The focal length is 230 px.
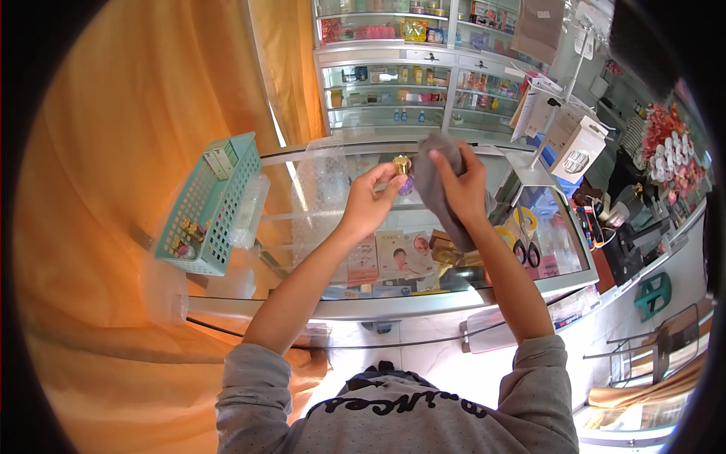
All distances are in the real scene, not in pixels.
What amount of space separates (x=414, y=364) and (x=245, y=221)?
119.5 cm

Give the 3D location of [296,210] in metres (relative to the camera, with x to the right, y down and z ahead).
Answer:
(-0.127, -0.063, 0.399)

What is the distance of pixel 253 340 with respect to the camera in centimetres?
25.7

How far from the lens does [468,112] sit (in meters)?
1.510

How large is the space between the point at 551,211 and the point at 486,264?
0.525 meters

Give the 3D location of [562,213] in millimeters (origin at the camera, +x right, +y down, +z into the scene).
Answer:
(450, -73, 392)

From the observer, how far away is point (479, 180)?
0.277m

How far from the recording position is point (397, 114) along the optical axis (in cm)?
158.8

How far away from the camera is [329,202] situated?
1.331 ft

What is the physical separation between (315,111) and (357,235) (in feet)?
5.182

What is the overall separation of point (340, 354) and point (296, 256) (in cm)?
107.1

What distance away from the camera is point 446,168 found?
0.294 m

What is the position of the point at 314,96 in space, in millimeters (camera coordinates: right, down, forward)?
(-371, -1041, 1346)

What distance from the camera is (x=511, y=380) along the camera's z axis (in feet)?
0.740

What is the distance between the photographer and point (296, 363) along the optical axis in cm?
95.0

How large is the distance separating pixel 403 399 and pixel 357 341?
3.388 ft

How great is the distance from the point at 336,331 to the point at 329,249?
109.6 centimetres

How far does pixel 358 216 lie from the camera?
11.83 inches
